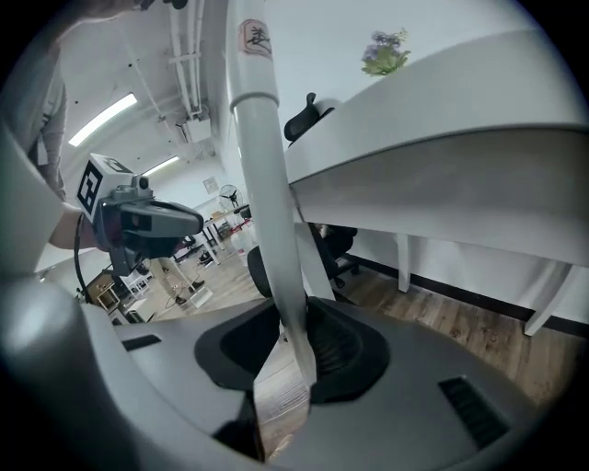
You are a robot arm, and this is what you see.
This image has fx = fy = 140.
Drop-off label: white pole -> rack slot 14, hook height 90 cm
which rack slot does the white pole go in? rack slot 14
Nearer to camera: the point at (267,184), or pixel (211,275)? point at (267,184)
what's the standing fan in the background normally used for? It's used to move air around and cool people or a room.
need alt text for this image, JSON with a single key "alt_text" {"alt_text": "Fisheye view from a gripper at a white pole, with white furniture, a wood-look floor and a room with ceiling lights behind"}
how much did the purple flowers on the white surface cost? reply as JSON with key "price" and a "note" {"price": null, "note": "can't tell the price from a photo"}
